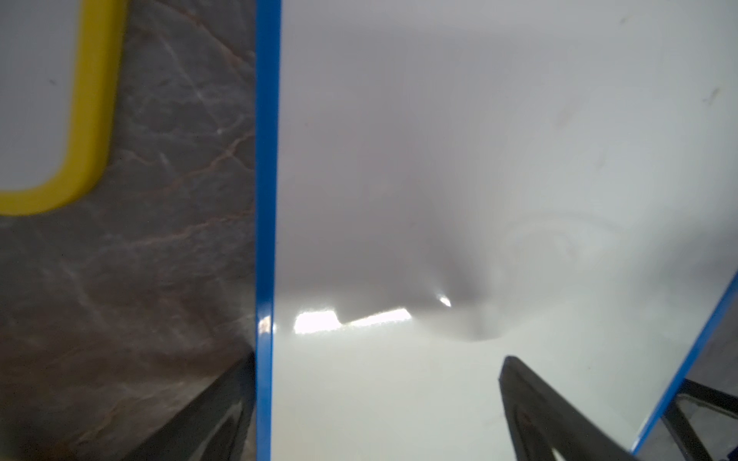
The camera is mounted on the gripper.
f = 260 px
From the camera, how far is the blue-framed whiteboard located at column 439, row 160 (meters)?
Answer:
0.078 meters
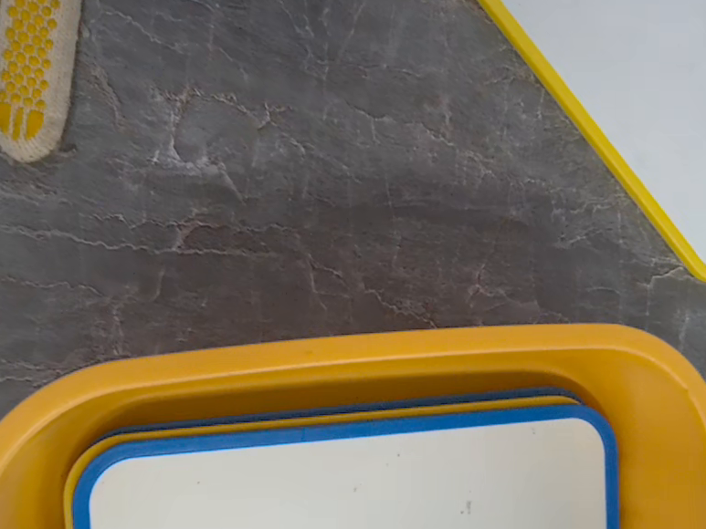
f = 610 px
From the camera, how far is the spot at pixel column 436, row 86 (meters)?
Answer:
0.276 meters
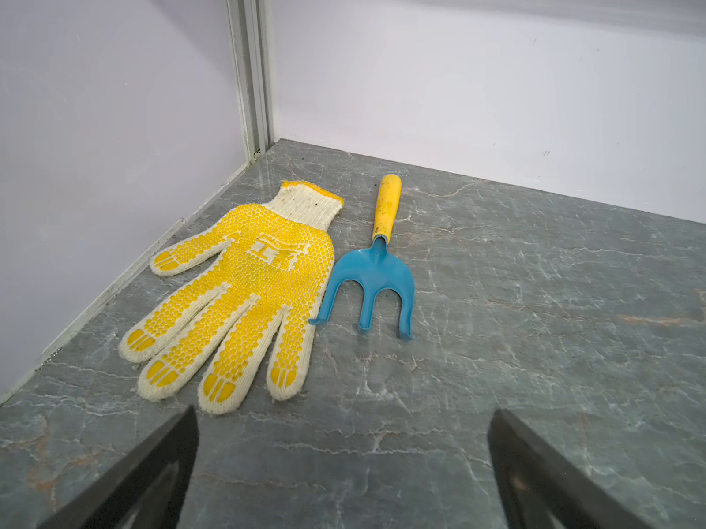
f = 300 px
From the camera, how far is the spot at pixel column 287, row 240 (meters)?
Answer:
0.281 meters
